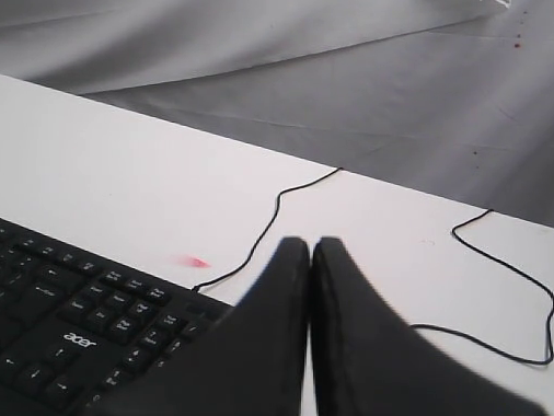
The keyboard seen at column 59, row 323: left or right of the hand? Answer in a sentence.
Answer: The keyboard seen at column 59, row 323 is positioned to the gripper's left.
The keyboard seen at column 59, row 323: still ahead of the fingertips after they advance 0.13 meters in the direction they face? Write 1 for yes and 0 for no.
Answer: 1
